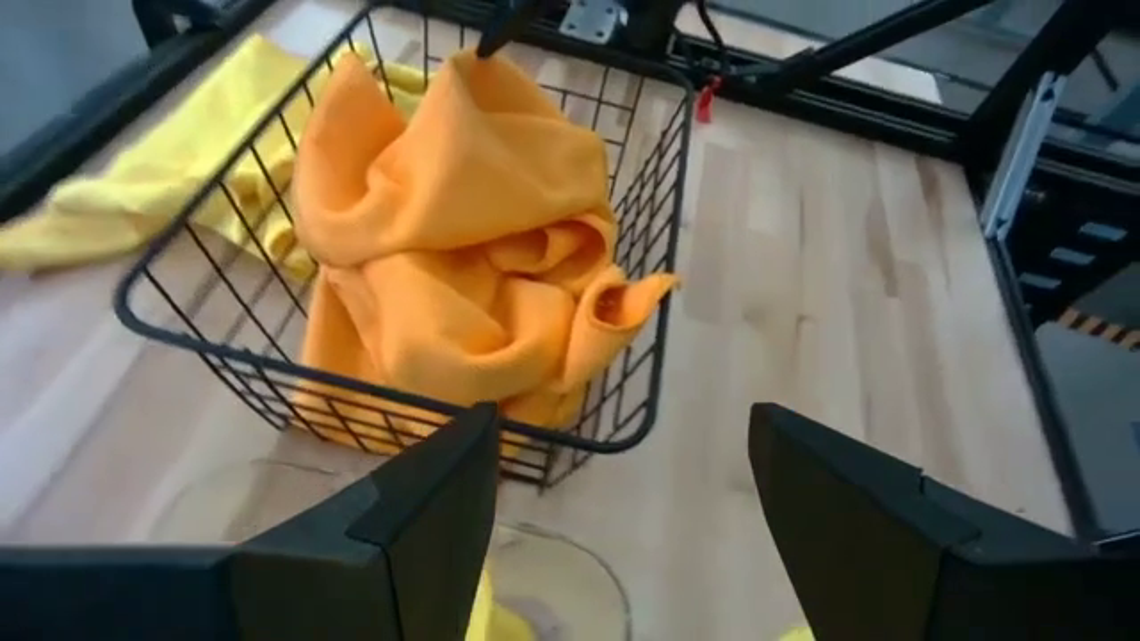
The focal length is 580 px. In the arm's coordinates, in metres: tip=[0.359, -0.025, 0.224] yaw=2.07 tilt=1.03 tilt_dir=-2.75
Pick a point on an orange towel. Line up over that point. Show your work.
Orange towel: pixel (476, 305)
Spot straight below the gripper: below the image
Gap right in the image: about -0.038 m
Gap up in the image: about 0.141 m
Image right, in the arm's axes = (cos(yaw), sin(yaw)) = (cos(2.07), sin(2.07)) = (-0.479, 0.878)
Image up, in the arm's axes = (-sin(yaw), cos(yaw)) = (-0.878, -0.479)
Move = gap right * image right + gap up * image up = -0.038 * (-0.479, 0.878) + 0.141 * (-0.878, -0.479) = (-0.106, -0.101) m
Goal = tip + move = (0.359, -0.025) + (-0.106, -0.101) = (0.253, -0.126) m
Distance to move = sqrt((-0.106)^2 + (-0.101)^2) = 0.146 m
Already lined up (within 0.02 m)? 0.146 >= 0.02, so no
